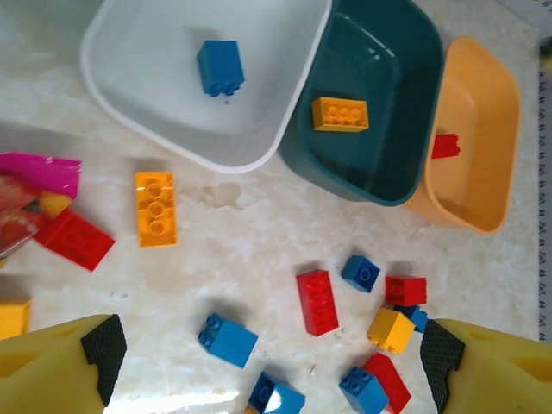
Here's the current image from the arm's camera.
Grasp planning: width of the blue lego near (221, 71)? In centimeters, please. Answer: 3.9 cm
Can you measure the blue lego near (221, 71) to the dark teal dish near (380, 56)? In centimeters, please. Answer: 24.5 cm
depth from camera for the dark teal dish
In centimeters, please. Answer: 44.5 cm
